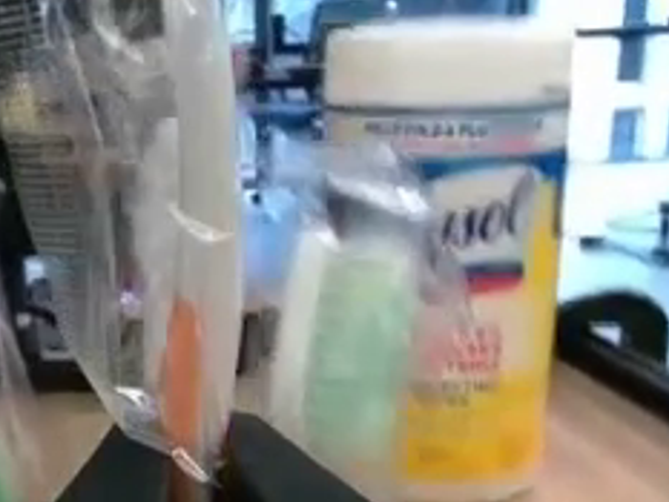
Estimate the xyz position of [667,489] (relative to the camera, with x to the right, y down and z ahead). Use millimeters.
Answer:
(149, 111, 471)

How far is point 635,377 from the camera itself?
57.5cm

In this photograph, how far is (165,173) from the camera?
3.54 inches

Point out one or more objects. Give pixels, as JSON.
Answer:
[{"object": "clear wrapper", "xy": [122, 139]}]

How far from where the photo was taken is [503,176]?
401 millimetres

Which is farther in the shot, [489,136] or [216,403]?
[489,136]

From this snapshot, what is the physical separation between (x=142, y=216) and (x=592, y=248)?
4.232m

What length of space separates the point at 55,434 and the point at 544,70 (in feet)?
0.978

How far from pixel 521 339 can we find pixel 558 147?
0.081 metres

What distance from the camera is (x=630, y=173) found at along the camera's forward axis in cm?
503.5

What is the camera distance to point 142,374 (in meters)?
0.093

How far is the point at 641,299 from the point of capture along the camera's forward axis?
641 mm

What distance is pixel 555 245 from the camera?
43.0cm

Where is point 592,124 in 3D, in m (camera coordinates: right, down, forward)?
(1.250, -0.627, 5.178)

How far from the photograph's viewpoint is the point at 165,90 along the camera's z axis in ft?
0.290
